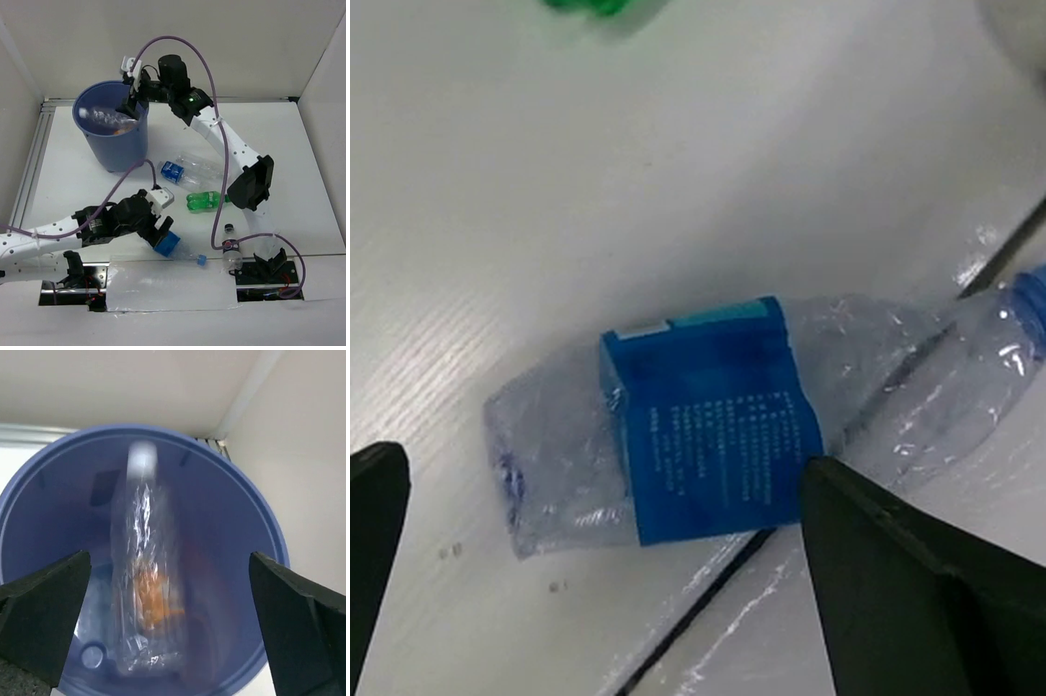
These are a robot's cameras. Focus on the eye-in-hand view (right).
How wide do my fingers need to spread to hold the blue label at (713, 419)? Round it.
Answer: Approx. 6 cm.
